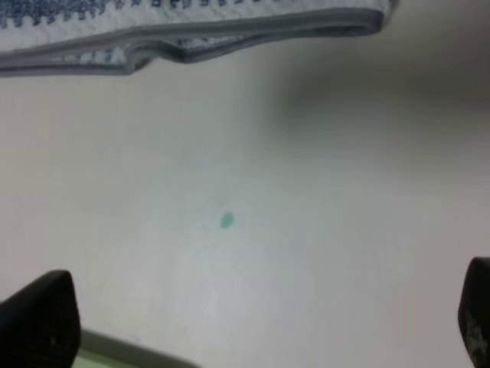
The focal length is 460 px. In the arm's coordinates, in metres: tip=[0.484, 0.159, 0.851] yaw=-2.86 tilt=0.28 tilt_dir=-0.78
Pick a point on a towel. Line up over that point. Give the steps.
Towel: at (48, 36)
Going straight down, the gripper lands at: (286, 209)
Gap right in the image ≈ -0.102 m
Gap up in the image ≈ 0.084 m
Image right, in the arm's axes = (cos(yaw), sin(yaw)) = (cos(-2.86), sin(-2.86)) = (-0.961, -0.278)
Image up, in the arm's axes = (-sin(yaw), cos(yaw)) = (0.278, -0.961)
Move = gap right × image right + gap up × image up = -0.102 × (-0.961, -0.278) + 0.084 × (0.278, -0.961) = (0.121, -0.052) m
Goal = tip + move = (0.484, 0.159) + (0.121, -0.052) = (0.605, 0.107) m
Length of the move = √(0.121² + (-0.052)²) = 0.132 m
Lined up to begin with (within 0.02 m)? 0.132 ≥ 0.02, so no
